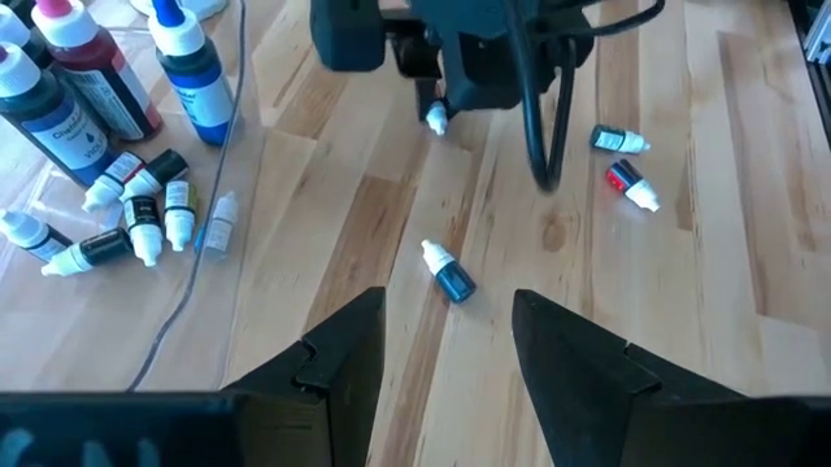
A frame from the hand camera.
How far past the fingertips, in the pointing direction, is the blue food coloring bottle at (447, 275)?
Approximately 16.2cm.
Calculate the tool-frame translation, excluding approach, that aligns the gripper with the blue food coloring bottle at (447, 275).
Right: 0.9cm, down: 6.6cm.
